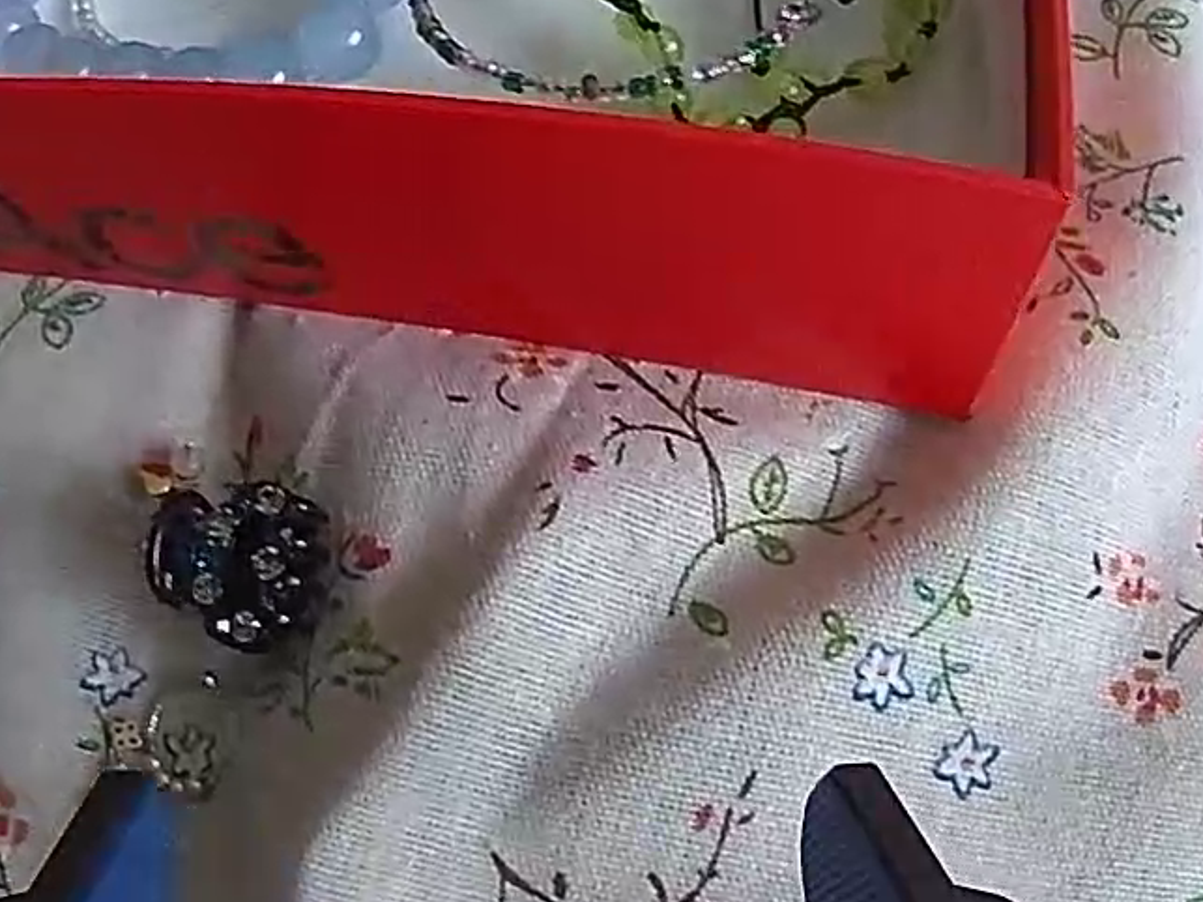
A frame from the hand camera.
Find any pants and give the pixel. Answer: Not in frame
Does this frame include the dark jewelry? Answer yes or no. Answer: Yes
